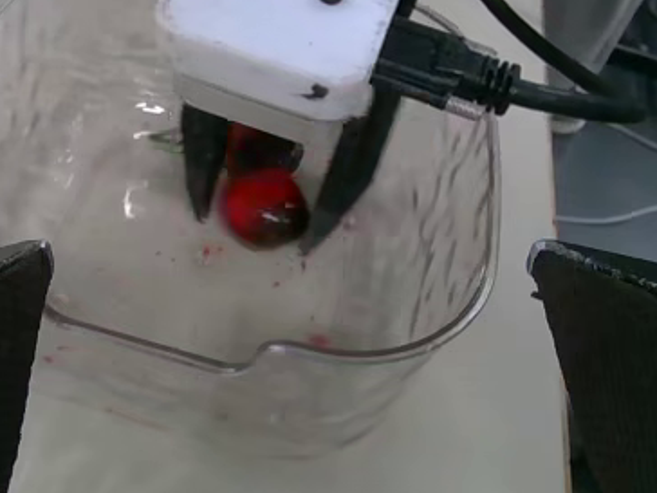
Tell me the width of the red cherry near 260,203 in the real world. about 3.0 cm
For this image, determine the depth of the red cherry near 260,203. about 25.1 cm
